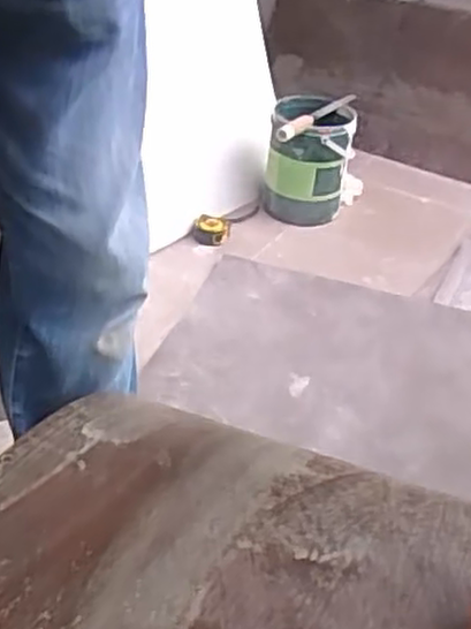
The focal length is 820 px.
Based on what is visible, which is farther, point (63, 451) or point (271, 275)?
point (271, 275)

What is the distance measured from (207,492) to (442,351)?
2.749 ft

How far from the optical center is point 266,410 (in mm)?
1198

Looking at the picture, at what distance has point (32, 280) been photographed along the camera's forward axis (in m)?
0.653

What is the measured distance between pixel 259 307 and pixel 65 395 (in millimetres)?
726

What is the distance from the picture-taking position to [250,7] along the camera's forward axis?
1.749 metres

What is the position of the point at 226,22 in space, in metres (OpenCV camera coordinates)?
(-0.021, -0.611, 1.731)

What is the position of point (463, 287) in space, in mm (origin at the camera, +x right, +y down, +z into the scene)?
(408, -48, 1504)

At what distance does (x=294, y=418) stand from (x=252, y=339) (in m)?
0.190

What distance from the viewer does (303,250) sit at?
1.605 metres

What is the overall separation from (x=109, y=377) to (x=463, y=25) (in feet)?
5.070

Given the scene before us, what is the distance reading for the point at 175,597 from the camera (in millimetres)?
495

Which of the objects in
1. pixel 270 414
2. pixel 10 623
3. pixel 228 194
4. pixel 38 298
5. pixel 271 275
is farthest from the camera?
pixel 228 194

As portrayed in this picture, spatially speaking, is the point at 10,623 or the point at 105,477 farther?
the point at 105,477

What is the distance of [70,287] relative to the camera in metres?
0.649

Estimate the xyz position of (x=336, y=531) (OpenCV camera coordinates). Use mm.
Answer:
(67, 145, 551)

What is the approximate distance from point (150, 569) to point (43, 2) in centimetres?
37.4

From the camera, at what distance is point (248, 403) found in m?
1.211

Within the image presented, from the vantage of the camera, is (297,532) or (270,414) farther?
(270,414)

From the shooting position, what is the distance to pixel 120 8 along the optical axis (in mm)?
559

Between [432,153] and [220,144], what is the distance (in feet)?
1.689

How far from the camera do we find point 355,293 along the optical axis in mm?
1444

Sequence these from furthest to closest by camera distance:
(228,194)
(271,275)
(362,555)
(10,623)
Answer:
(228,194), (271,275), (362,555), (10,623)
